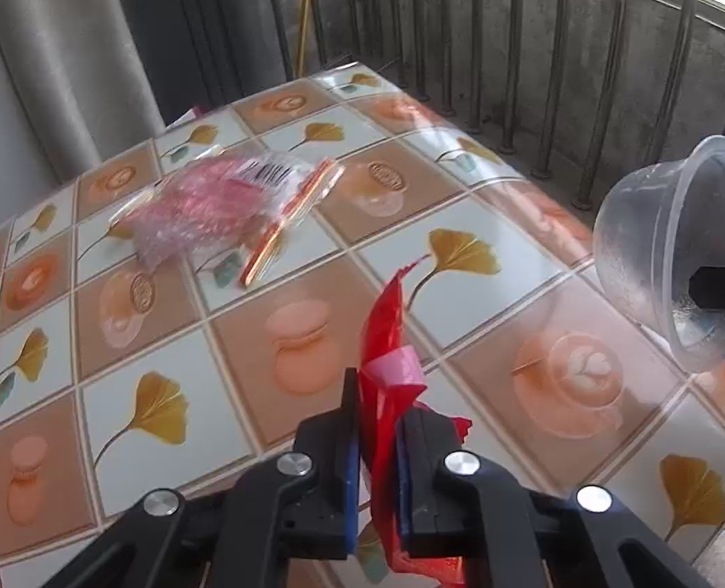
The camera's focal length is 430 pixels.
Give the depth of the crumpled red plastic wrapper near <388, 361> relative to the camera. Report lengths in metres. Just the number.
=> 0.101
If I'm looking through this camera, how far away is pixel <253, 196> in metres? Just the number.
=> 0.281
Find the distance between pixel <251, 367> and the camera. Report lengths in metres. Just the number.
=> 0.216
I need the depth offset of pixel <84, 61> relative to pixel <363, 130>, please. Report lengths in metres. Just the number.
=> 0.241
